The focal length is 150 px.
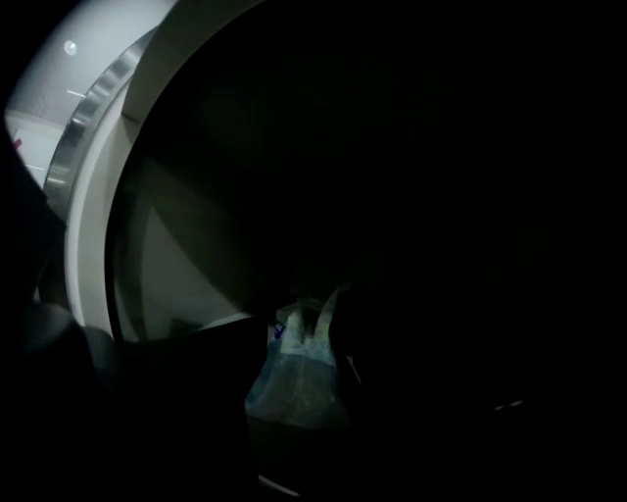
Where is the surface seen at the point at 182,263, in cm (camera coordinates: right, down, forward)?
(-14.9, 1.5, 13.9)

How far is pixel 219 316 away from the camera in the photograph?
0.197m

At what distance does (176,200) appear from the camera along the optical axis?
121 mm

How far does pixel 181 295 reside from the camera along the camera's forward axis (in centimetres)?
13.9

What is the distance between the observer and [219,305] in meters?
0.196

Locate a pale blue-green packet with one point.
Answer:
[297,381]

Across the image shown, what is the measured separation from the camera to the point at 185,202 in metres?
0.130

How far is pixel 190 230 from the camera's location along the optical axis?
0.143m

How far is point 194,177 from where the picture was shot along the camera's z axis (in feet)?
0.433

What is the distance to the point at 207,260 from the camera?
17.0cm
